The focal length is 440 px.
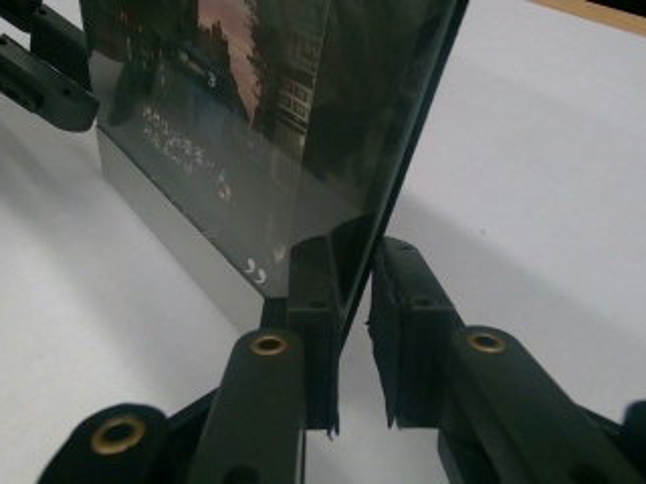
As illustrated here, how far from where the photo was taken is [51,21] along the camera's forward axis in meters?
0.189

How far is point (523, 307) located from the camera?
171mm

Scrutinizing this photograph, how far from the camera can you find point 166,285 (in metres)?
0.174

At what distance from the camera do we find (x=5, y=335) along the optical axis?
0.519 feet

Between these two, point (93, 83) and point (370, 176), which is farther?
point (93, 83)

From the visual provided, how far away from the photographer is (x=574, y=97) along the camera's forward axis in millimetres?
268

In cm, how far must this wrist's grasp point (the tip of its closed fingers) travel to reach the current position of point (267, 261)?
2.1

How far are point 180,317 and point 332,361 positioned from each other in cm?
10.5

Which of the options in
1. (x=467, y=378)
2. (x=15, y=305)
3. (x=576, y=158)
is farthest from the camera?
(x=576, y=158)

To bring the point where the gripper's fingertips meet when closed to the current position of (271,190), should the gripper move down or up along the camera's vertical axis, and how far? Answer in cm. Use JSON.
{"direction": "up", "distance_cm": 1.8}

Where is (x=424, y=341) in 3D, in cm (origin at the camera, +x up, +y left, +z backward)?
(-1.7, -1.7, -7.5)

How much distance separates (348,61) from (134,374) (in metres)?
0.128

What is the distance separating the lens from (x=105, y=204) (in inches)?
7.99

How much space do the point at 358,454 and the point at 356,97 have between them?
10.8cm

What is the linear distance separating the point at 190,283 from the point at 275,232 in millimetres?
82

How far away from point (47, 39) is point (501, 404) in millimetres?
232

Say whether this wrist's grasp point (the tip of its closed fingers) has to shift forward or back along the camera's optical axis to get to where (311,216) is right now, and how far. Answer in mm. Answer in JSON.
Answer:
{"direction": "back", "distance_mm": 19}

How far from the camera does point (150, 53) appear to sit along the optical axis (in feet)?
0.428

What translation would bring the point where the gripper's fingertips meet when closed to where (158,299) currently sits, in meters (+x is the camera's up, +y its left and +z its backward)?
(-0.016, 0.070, -0.057)

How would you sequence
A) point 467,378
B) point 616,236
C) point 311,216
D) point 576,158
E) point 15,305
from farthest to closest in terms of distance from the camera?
point 576,158 → point 616,236 → point 15,305 → point 311,216 → point 467,378

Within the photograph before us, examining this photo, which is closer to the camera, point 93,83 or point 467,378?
point 467,378

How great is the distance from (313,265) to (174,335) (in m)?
0.092

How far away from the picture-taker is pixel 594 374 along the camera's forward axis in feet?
0.505

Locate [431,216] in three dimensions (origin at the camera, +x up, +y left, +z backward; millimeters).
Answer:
(11, -49, -201)

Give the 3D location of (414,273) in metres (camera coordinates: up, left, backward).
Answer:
(-0.006, -0.018, -0.087)

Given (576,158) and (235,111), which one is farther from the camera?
(576,158)

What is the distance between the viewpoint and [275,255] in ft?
0.366
